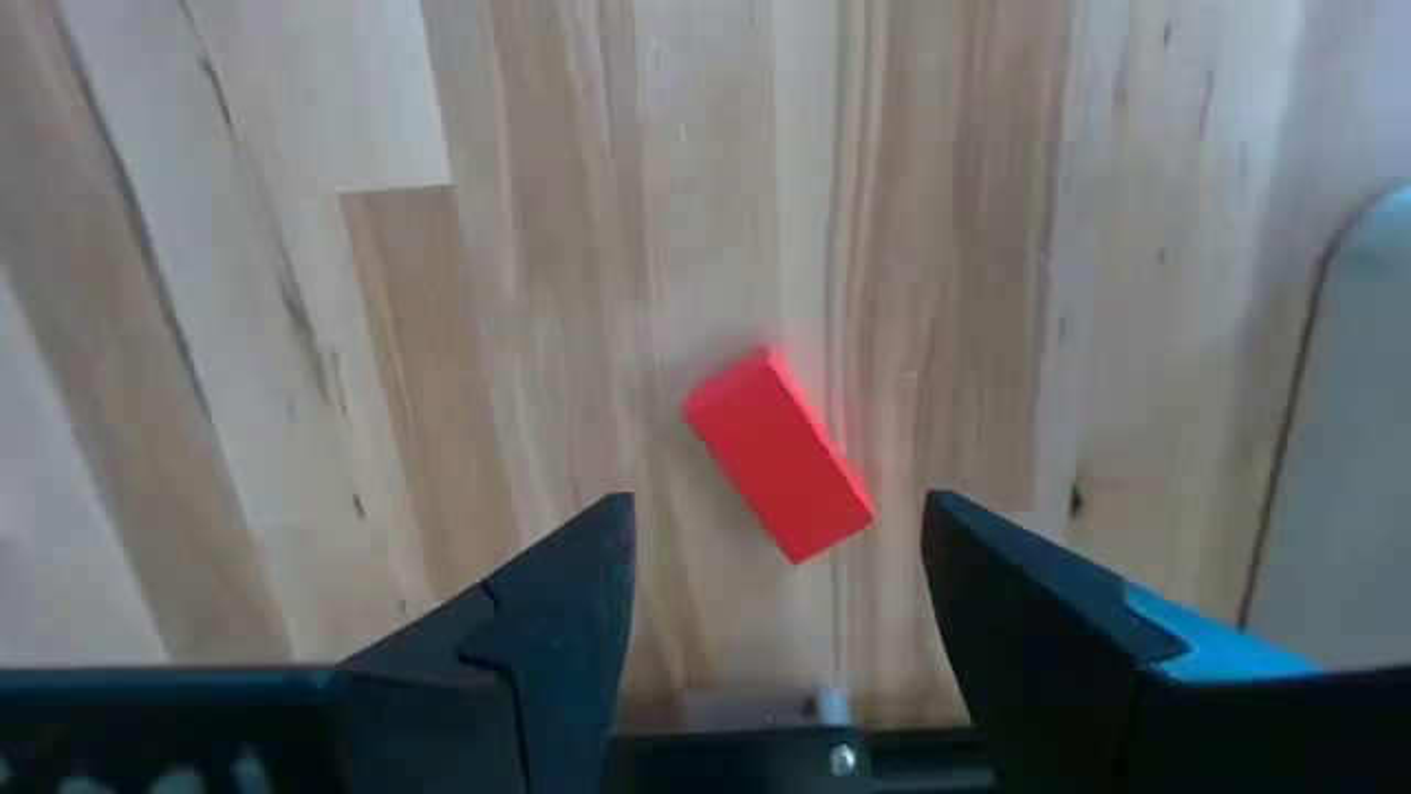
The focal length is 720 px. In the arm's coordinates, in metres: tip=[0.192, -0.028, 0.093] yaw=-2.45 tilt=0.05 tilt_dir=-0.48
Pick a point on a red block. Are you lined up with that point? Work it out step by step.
Red block: pixel (752, 420)
Going straight down, the gripper lands at: (763, 349)
Offset right in the picture ≈ -0.003 m
Offset up in the picture ≈ -0.019 m
Picture right, in the arm's axes = (cos(yaw), sin(yaw)) = (cos(-2.45), sin(-2.45)) = (-0.770, -0.638)
Picture up, in the arm's axes = (-sin(yaw), cos(yaw)) = (0.638, -0.770)
Move = offset right × picture right + offset up × picture up = -0.003 × (-0.770, -0.638) + (-0.019) × (0.638, -0.770) = (-0.010, 0.017) m
New position = tip + move = (0.192, -0.028) + (-0.010, 0.017) = (0.182, -0.011) m
Distance to move = √((-0.010)² + 0.017²) = 0.01972 m
Lined up (within 0.02 m)? 0.01972 < 0.02, so yes
